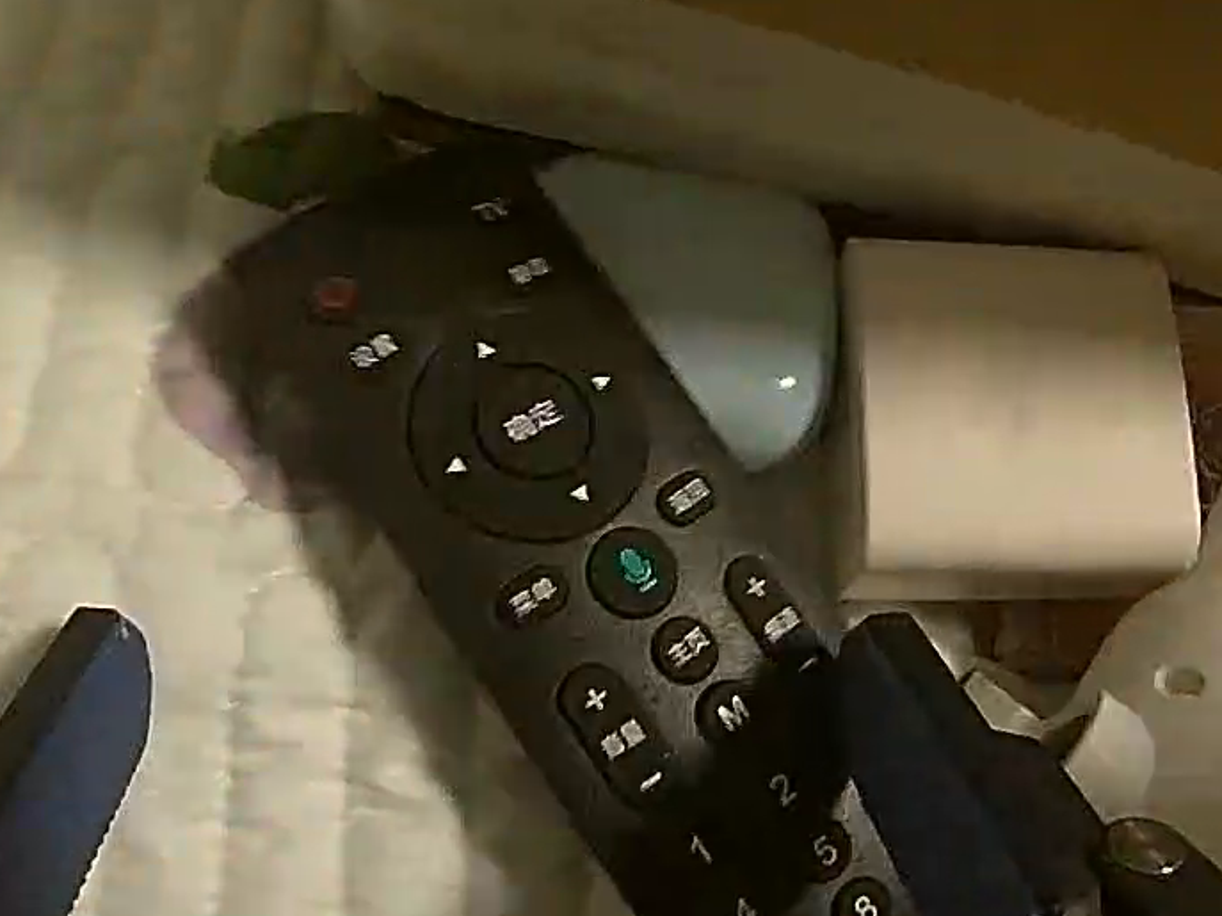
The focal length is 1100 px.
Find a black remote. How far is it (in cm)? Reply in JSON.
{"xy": [424, 345], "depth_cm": 13.3}
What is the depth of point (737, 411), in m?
0.145
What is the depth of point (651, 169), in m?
0.155
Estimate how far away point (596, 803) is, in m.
0.115
